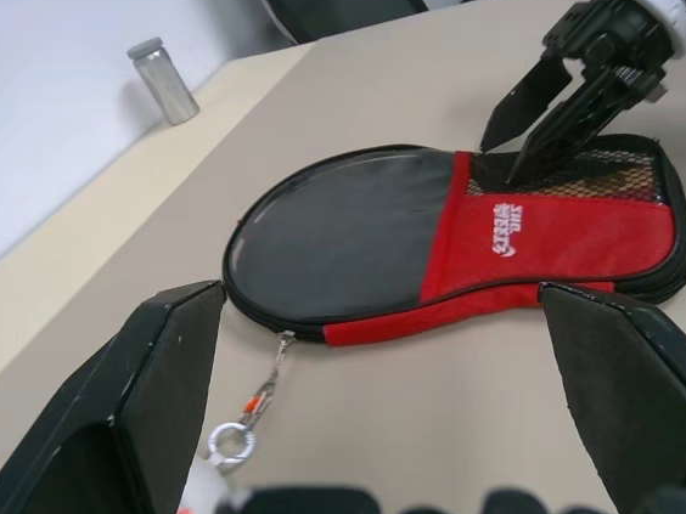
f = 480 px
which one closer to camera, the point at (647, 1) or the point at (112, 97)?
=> The point at (647, 1).
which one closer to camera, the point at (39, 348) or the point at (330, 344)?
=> The point at (330, 344).
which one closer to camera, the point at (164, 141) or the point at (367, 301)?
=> The point at (367, 301).
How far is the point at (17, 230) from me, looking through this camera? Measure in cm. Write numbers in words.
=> Fifty-eight centimetres.
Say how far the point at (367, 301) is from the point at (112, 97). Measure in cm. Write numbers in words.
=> Sixty-two centimetres.
